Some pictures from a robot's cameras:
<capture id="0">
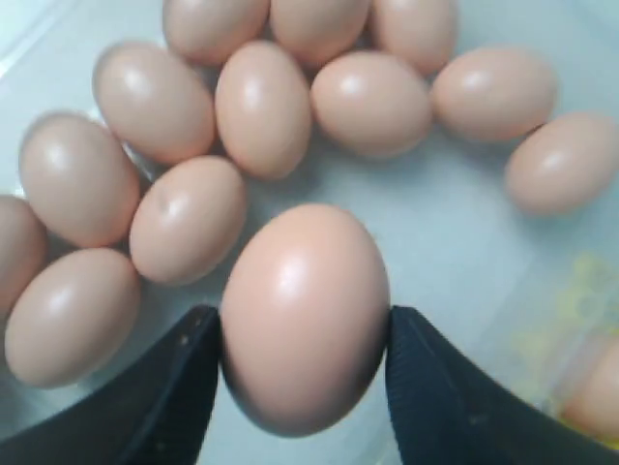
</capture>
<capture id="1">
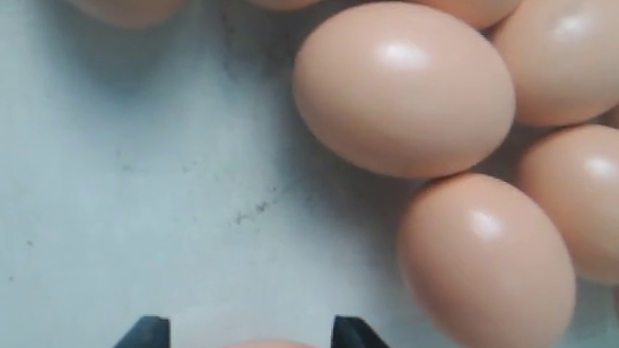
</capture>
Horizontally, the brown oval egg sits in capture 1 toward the right.
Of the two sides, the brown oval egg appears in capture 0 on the left.
